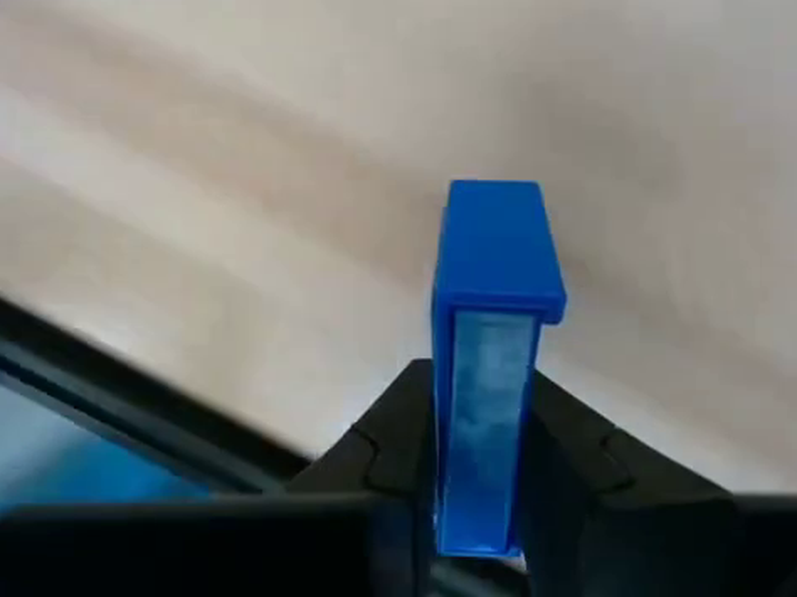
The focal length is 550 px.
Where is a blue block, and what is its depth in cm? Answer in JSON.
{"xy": [495, 343], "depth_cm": 7.3}
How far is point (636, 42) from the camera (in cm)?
10.8
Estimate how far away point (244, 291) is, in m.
0.151
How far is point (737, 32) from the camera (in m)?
0.104
